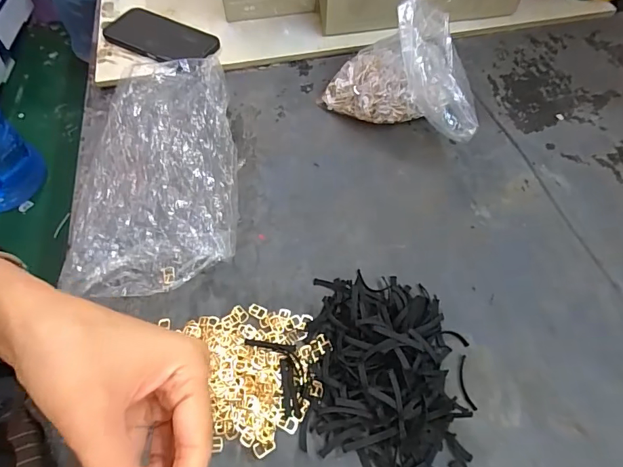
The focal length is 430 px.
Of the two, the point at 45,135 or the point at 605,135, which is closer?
the point at 605,135

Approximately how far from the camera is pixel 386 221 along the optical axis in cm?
48.4

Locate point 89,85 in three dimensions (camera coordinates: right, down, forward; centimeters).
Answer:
(-32.0, -21.3, 58.9)

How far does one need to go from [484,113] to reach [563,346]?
0.303 metres

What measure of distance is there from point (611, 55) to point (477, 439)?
1.896ft

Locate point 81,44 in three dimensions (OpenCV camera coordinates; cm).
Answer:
(-91.1, -74.7, 160.1)

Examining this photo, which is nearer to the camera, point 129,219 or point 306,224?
point 129,219

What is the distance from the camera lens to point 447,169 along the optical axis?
519mm

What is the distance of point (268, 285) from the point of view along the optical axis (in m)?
0.449

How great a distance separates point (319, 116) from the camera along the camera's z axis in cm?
56.0

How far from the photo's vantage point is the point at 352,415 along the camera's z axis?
0.371 meters

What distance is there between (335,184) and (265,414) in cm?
25.9

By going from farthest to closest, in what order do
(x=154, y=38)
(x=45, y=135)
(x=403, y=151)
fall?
(x=45, y=135), (x=154, y=38), (x=403, y=151)

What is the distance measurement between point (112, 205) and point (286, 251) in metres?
0.189

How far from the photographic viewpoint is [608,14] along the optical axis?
2.153ft

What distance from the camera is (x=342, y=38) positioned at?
62.1 centimetres

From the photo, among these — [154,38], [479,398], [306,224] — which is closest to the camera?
[479,398]

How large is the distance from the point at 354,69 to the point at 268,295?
11.80 inches

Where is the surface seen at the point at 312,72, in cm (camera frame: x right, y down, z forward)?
(0.1, -23.3, 59.6)

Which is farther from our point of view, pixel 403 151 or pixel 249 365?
pixel 403 151

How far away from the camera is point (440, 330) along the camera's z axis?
426mm

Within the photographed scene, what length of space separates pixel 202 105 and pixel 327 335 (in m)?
0.290

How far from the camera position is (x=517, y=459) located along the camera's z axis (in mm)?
377
